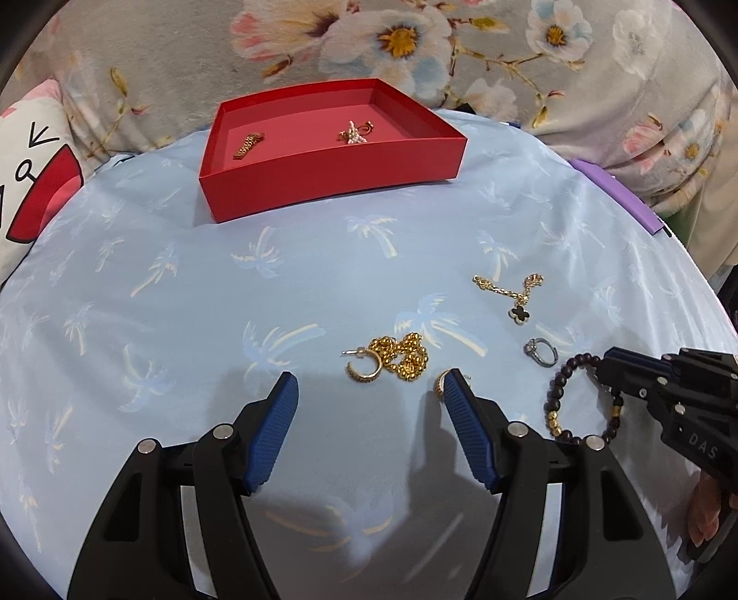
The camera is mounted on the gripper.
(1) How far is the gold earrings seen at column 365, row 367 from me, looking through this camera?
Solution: 139 millimetres
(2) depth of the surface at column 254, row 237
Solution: 202 millimetres
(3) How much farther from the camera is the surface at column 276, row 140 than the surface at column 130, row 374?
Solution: 187 millimetres
